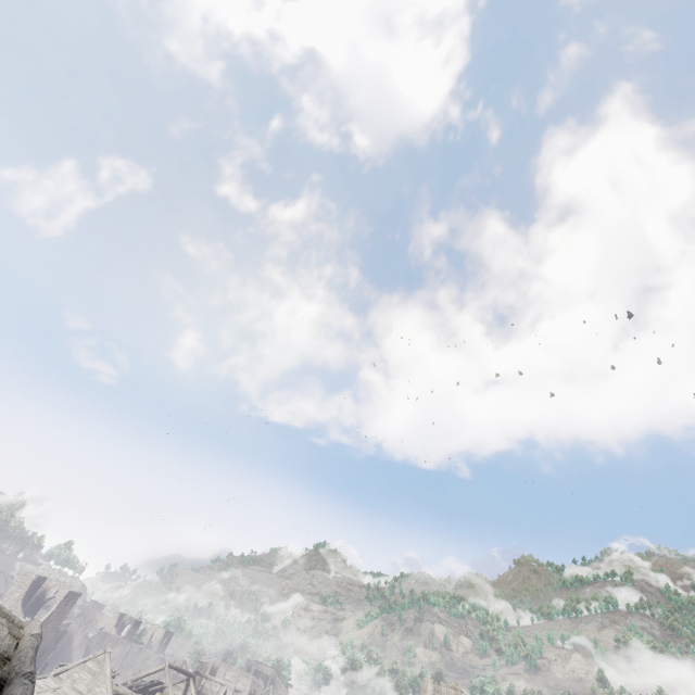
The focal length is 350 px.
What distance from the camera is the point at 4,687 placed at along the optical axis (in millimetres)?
7512

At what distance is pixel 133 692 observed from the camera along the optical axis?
36469 millimetres

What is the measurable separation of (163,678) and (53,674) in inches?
2119

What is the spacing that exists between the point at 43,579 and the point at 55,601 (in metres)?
3.55

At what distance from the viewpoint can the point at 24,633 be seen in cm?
1145

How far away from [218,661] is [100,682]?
137 ft

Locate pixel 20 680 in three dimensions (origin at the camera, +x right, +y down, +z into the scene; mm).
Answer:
(-6963, 7079, 7391)

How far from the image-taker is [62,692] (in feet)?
97.0

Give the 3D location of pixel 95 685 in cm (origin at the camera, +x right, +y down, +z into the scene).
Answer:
(-2171, 2908, 2988)

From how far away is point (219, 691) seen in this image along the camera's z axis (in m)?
53.5

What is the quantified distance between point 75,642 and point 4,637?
79697mm

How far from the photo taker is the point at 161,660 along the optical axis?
7081 cm

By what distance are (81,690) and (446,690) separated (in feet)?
101

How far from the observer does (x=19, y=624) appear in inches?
491

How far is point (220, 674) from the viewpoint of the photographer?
185 ft

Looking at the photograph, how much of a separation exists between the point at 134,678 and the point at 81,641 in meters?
41.1

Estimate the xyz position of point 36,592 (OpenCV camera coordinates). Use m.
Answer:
(-43.70, 34.40, 48.81)

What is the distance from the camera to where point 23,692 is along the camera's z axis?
22.6 ft
